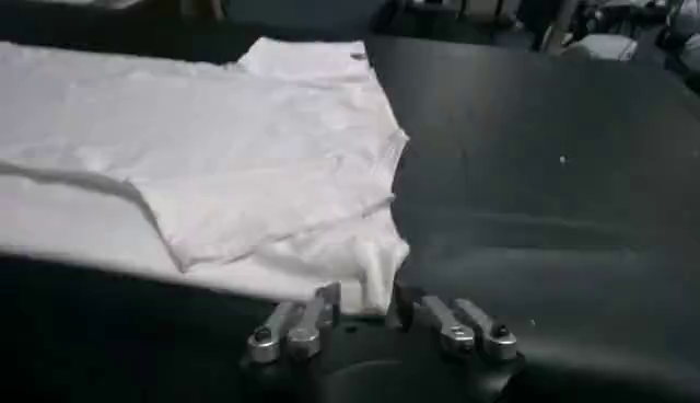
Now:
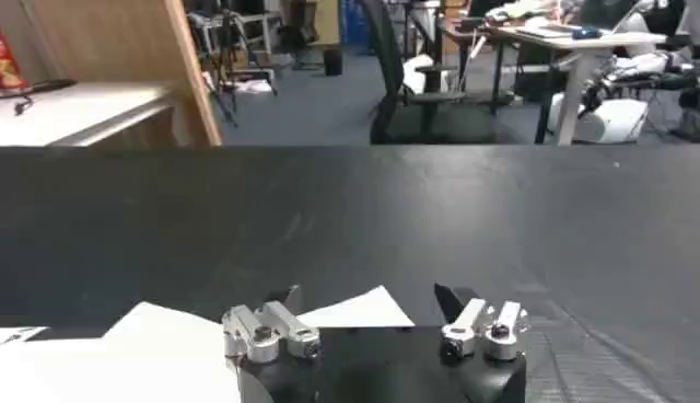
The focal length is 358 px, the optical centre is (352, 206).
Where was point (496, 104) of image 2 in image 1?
[495, 28]
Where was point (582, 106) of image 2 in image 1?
[569, 36]
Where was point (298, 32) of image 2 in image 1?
out of view
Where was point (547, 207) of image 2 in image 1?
[490, 87]
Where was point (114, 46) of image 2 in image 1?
out of view
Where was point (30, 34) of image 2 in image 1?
out of view
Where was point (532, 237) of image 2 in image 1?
[474, 101]
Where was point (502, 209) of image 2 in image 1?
[460, 85]
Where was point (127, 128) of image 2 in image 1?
out of view
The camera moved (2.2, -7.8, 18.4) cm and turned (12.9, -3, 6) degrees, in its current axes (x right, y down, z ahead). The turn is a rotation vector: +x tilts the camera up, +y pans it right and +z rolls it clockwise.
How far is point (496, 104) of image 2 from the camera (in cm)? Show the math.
Same point in image 1: (495, 28)
Lens distortion: small
Without the rotation = (495, 28) rotated by (-12.9, 3, -6) degrees = (490, 104)
Shift in x = 490 - 496 = -6 px, too small to triangulate
Estimated depth ~ 308.1 cm
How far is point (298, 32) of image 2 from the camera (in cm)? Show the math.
Same point in image 1: out of view, so can't triangulate
Estimated depth ~ 575.0 cm
